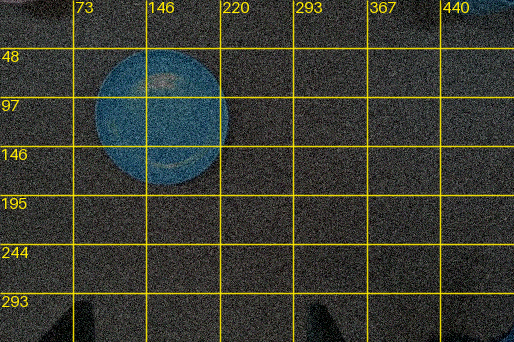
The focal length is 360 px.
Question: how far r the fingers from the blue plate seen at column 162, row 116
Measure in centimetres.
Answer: Approximately 42.8 centimetres.

